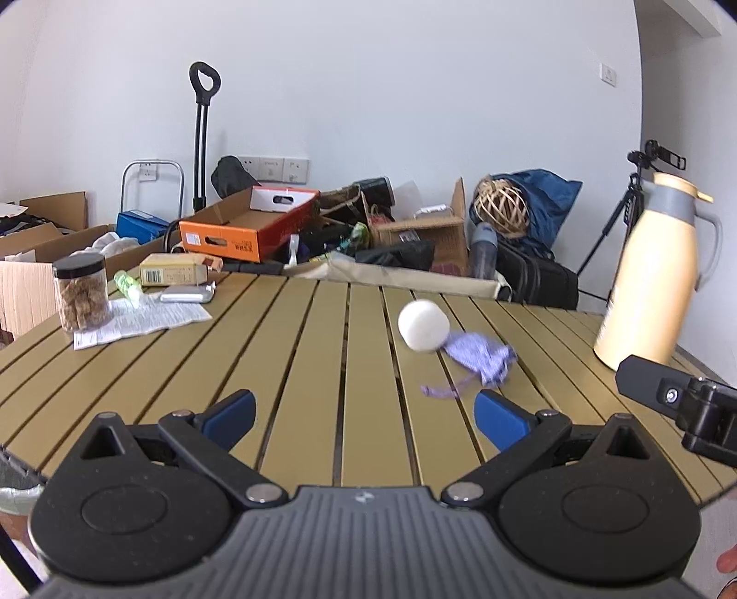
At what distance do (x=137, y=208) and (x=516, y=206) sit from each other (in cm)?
141.8

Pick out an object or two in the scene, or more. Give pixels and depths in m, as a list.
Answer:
- table (323, 369): 0.379 m

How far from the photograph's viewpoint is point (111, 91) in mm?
920

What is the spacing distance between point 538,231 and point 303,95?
0.92 meters

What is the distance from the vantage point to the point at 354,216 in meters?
1.05

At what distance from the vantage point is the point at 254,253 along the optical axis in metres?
0.69

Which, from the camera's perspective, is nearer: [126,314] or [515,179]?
[126,314]

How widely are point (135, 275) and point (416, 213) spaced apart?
2.613 feet

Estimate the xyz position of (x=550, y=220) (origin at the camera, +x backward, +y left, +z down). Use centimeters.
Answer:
(-98.5, -60.0, -28.4)

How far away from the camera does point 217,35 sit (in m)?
0.91

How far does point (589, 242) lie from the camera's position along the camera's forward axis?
1.21 meters

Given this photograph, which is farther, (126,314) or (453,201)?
(453,201)

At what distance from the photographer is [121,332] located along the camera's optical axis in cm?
37.7

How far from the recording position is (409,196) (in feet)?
3.44

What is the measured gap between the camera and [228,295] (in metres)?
0.55

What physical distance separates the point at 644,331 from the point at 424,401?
0.36 m

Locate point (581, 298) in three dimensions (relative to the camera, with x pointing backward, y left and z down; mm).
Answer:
(-1201, -872, -37)

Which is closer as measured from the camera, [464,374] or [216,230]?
[464,374]
